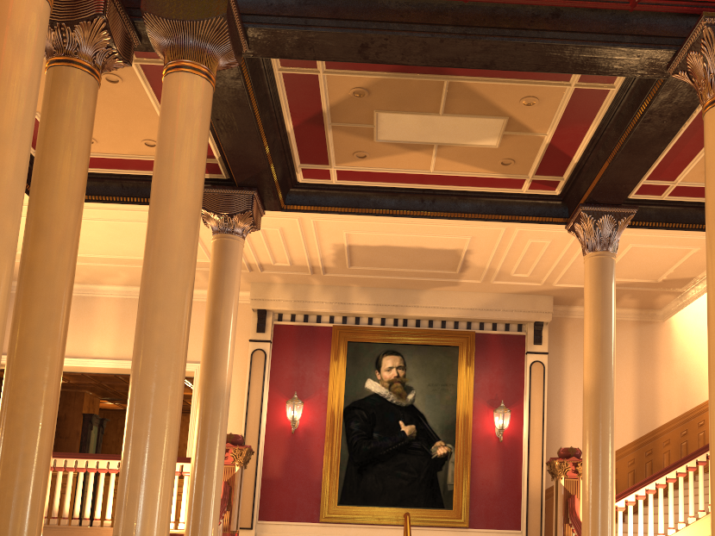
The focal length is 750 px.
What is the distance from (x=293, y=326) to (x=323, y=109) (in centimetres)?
632

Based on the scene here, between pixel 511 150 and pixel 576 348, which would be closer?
pixel 511 150

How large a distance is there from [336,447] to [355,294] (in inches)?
105

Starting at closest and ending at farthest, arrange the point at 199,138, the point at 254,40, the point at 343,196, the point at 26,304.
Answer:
the point at 26,304, the point at 199,138, the point at 254,40, the point at 343,196

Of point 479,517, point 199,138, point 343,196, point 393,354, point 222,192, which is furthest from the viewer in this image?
point 393,354

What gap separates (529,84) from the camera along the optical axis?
7.01 m

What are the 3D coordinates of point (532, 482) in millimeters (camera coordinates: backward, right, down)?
(-12277, 3038, 3624)

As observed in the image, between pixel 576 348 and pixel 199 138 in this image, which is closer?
pixel 199 138

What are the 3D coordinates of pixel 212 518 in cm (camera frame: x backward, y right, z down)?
(-769, -150, 263)

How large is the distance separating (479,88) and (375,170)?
1904 millimetres

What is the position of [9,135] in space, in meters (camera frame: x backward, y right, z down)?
(-4.63, -2.00, -0.73)

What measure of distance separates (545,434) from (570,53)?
804 centimetres

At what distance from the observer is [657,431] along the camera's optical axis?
1283cm

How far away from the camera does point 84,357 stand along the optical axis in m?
13.6

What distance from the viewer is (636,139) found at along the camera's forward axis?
23.6 ft

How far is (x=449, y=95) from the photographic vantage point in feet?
24.0

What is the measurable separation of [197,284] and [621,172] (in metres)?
8.07

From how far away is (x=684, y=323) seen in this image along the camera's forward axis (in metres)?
13.5

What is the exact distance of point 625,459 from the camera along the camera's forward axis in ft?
41.6

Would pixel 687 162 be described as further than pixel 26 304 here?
Yes

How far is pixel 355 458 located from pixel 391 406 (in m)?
1.11

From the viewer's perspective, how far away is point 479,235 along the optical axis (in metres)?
10.7

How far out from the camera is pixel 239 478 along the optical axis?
901cm
